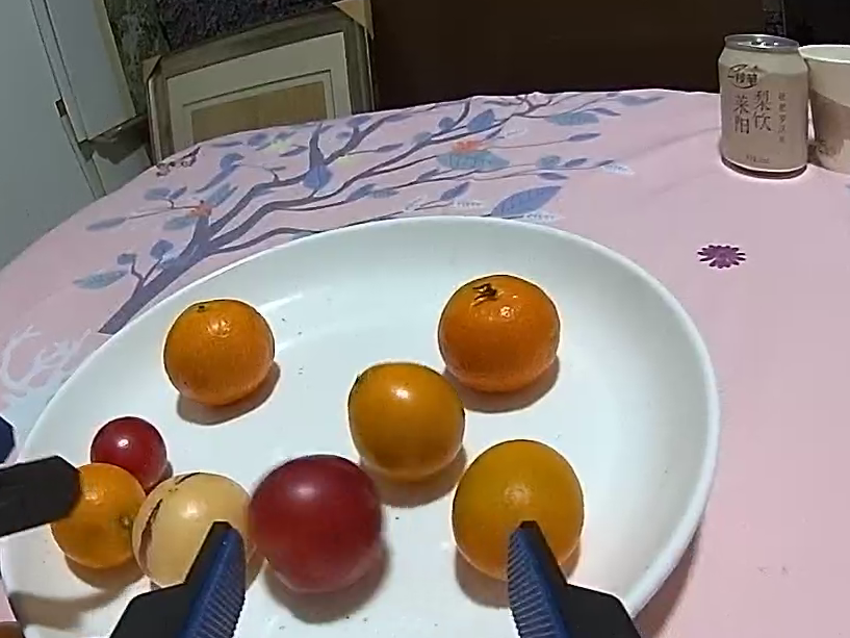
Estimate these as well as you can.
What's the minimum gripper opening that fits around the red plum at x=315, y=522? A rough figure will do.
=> 37 mm
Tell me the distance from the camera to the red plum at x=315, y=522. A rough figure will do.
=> 167 mm
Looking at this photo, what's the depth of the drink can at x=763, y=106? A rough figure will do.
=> 335 mm
